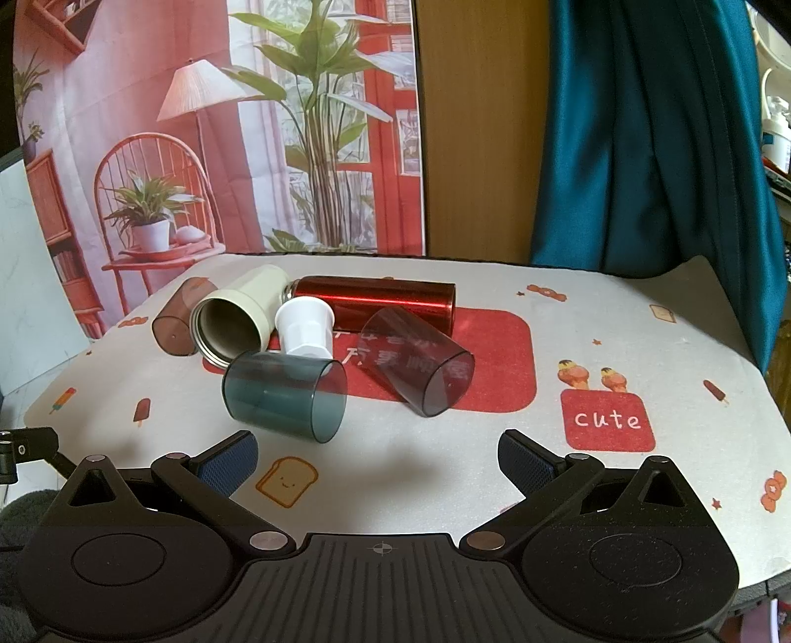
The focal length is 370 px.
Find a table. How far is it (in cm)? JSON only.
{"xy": [618, 346], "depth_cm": 36.8}
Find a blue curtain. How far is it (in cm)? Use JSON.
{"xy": [643, 139], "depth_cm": 33.6}
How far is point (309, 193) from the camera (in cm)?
76.1
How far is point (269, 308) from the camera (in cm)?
38.8
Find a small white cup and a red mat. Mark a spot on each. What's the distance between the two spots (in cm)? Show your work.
Small white cup: pixel (304, 329), depth ≈ 35.1 cm
Red mat: pixel (495, 361), depth ≈ 36.9 cm
Difference in the image plane ≈ 19.3 cm
Depth difference = 36.9 − 35.1 = 1.8 cm
Total distance = √(difference in the image plane² + depth difference²) = √(19.3² + 1.8²) = 19.4 cm
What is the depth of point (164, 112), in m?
0.626
